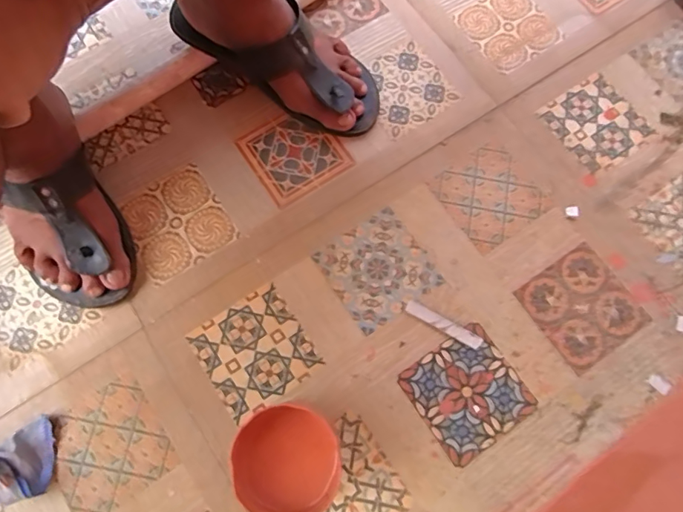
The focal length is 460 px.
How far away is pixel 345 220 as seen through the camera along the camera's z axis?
0.54m

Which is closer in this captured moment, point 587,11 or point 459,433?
point 459,433

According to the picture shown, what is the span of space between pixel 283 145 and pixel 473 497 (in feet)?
1.44

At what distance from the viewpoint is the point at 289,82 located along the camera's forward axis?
53.5 cm

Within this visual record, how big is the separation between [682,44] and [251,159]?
585 millimetres

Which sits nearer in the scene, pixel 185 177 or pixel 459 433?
pixel 459 433

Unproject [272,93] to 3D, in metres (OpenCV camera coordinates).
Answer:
(-0.083, -0.196, 0.558)

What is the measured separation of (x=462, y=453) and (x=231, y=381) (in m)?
0.25

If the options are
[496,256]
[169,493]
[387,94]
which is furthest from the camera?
[387,94]

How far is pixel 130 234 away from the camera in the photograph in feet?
1.73

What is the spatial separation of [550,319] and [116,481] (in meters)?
0.48

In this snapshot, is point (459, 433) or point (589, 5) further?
point (589, 5)

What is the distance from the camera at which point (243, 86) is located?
0.58 m

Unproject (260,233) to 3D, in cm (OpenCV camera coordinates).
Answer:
(-9.3, -2.6, 53.1)

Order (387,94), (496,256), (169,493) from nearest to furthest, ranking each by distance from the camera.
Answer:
(169,493) < (496,256) < (387,94)

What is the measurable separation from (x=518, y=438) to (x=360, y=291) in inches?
8.76

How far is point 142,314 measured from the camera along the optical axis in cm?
50.5

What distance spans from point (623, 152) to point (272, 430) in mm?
518

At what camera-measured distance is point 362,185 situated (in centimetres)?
55.5

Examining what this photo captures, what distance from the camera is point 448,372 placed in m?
0.49

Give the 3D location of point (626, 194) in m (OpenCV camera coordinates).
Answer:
(0.342, -0.073, 0.553)

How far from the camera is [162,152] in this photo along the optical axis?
0.56 meters

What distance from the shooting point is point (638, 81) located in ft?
1.95
